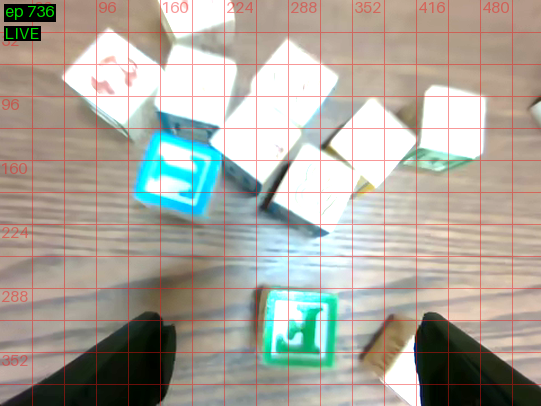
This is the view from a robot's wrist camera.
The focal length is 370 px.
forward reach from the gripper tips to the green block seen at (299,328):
4.1 centimeters
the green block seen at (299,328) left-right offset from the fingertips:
Right 0.8 centimeters
